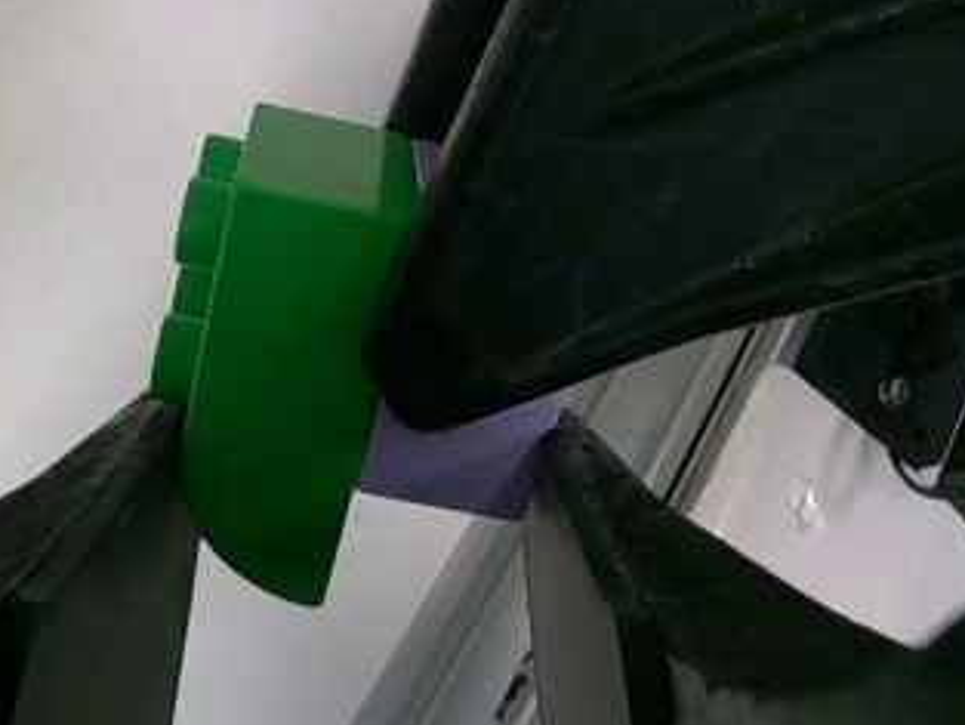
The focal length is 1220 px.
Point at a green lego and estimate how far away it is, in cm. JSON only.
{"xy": [297, 211], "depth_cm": 12.1}
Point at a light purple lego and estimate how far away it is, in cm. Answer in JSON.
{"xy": [476, 467], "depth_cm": 13.3}
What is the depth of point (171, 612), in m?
0.131
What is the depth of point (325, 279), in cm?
12.4
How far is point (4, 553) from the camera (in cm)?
9.3
